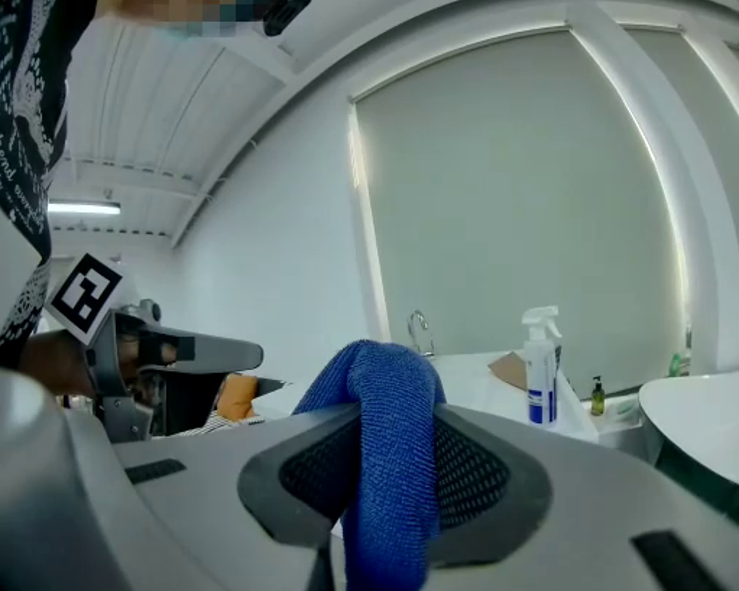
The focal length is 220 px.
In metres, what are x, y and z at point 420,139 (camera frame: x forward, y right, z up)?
(1.034, 0.261, 0.868)

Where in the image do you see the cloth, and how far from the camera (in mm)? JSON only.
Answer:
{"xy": [385, 466], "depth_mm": 77}

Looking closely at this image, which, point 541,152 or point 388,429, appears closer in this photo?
point 388,429

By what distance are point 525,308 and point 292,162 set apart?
5.688 feet

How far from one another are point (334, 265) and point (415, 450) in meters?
1.177

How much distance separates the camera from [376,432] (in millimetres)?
83

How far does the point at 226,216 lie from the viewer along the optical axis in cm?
206.3

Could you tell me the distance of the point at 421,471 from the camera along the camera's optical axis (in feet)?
0.247

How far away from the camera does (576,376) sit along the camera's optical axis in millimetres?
678

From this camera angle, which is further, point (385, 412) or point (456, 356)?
point (456, 356)

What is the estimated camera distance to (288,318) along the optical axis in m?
1.463

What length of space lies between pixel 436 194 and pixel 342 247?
1.868ft

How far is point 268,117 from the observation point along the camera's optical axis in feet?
4.885

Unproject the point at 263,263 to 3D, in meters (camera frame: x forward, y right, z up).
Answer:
(1.618, -0.816, 0.242)

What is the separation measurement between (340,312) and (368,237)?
445 mm

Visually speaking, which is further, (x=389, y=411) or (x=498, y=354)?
(x=498, y=354)

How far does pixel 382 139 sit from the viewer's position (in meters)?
1.164

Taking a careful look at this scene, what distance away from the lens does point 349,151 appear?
1153 millimetres
